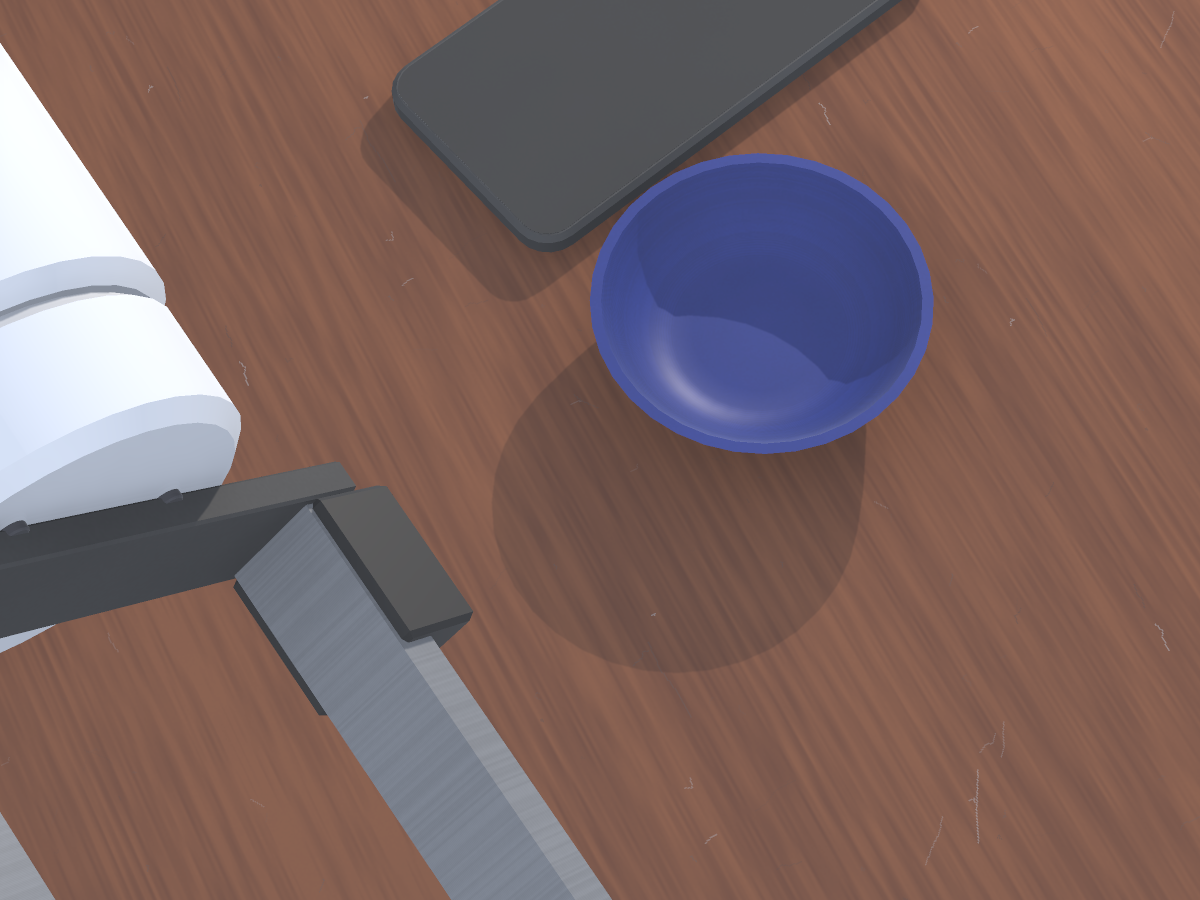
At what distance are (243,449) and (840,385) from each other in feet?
0.529

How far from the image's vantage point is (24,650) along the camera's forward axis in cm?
70.7

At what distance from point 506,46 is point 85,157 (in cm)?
12.4

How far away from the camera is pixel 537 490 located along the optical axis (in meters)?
0.723

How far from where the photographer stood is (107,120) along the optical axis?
30.63 inches

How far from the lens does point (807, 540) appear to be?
715mm

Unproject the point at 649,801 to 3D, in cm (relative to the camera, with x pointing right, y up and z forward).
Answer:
(1.2, -8.9, 68.4)

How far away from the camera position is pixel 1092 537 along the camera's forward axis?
713 mm

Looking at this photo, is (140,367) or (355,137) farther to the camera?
(355,137)

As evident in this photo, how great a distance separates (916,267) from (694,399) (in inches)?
2.71

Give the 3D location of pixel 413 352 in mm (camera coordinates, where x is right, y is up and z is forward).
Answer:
(-51, 27, 742)

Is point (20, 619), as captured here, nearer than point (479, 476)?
Yes

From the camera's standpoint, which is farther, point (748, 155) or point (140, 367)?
point (748, 155)

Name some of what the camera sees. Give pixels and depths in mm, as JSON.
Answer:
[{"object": "bowl", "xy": [761, 303], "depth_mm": 742}]

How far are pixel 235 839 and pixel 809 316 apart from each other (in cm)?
20.8

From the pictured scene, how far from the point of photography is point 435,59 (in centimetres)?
77.4

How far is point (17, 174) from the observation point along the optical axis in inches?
15.48

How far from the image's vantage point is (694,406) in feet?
2.380
